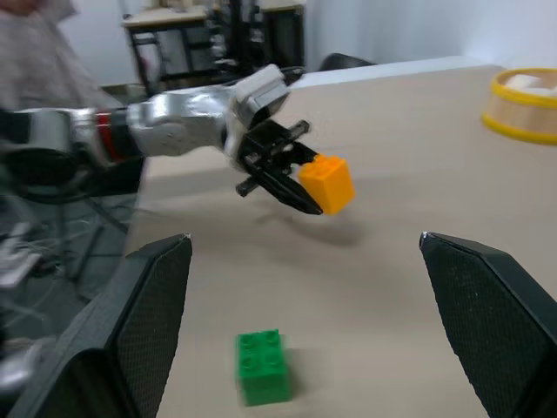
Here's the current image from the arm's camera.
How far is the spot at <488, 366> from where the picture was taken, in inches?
2.8in

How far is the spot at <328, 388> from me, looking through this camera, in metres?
0.229m

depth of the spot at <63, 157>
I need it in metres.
0.356m

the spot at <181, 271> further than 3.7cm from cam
Yep

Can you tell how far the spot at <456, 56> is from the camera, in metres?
0.867m

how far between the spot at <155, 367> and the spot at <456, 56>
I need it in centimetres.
102.3cm

